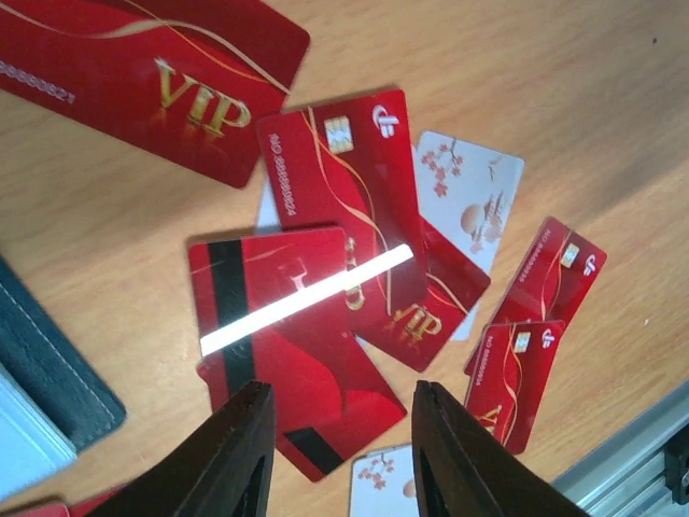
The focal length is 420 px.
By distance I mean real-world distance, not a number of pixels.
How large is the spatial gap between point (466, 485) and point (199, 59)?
12.4 cm

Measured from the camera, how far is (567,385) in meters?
0.243

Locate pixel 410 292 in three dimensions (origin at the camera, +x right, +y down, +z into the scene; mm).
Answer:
(29, 15, 176)

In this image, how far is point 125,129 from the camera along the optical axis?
12.0cm

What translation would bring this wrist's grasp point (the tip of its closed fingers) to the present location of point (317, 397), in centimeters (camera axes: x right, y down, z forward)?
(-1.1, 2.5, 7.8)

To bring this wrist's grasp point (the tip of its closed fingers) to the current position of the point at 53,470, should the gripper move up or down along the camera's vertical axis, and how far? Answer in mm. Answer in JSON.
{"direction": "down", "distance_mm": 33}

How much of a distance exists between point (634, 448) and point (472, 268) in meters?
0.235

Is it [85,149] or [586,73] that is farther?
[586,73]

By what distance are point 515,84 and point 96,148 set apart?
151mm

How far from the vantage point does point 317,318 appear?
0.162m

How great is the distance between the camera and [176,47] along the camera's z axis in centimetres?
11.9

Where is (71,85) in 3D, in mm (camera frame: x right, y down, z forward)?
(-73, -46, 112)

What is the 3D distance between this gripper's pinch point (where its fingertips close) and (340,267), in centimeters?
7.0

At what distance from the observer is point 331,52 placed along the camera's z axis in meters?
0.135

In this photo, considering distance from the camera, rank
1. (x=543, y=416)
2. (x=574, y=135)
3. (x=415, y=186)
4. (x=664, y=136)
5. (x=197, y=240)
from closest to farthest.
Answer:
(x=197, y=240), (x=415, y=186), (x=574, y=135), (x=664, y=136), (x=543, y=416)

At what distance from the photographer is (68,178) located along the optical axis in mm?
119

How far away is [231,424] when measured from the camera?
0.236 ft

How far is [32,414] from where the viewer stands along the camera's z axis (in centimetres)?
12.3

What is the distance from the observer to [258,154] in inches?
5.38

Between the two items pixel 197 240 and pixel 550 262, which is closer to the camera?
pixel 197 240

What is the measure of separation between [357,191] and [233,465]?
104 millimetres

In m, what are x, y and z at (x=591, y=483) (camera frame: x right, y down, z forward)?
(0.173, 0.157, 0.288)

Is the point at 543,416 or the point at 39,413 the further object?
the point at 543,416

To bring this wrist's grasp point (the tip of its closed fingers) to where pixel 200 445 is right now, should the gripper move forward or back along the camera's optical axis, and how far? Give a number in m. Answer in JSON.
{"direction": "back", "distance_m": 0.031}

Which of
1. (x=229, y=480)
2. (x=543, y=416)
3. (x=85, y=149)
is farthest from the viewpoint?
(x=543, y=416)

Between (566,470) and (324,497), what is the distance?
0.575ft

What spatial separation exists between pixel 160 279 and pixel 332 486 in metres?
0.128
